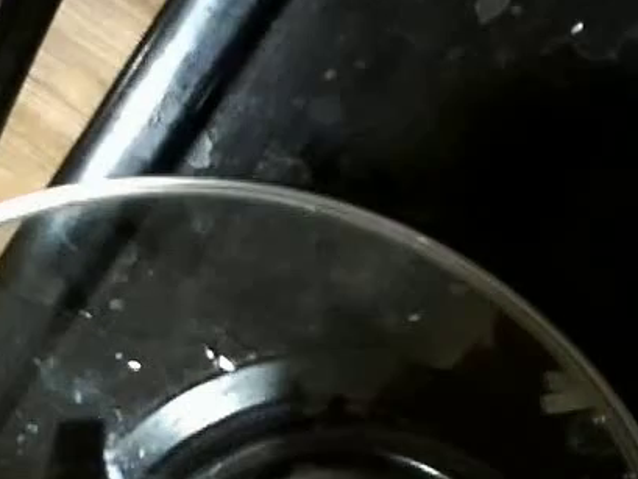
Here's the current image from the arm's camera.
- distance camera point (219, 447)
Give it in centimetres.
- ~33.3 centimetres
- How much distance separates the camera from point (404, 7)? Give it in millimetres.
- ~329 millimetres
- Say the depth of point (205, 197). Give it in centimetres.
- ~31.8 centimetres
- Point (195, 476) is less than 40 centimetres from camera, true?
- Yes
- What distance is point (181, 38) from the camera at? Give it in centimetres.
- ~32.3 centimetres
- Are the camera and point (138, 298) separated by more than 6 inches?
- Yes
